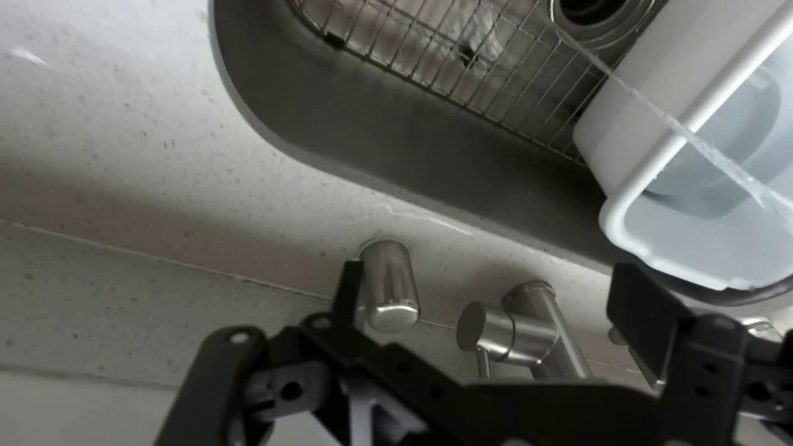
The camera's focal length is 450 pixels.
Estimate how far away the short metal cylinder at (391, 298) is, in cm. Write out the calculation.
True span ≈ 7.6 cm
Edge pixels: (384, 239), (395, 332)
Span in the image = √((395 − 384)² + (332 − 239)²) = 94 px
Distance = focal length × true span ÷ span in the image = 450 × 7.6 ÷ 94 = 36.4 cm
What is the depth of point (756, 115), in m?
0.543
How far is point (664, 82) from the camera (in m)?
0.442
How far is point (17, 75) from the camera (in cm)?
25.5
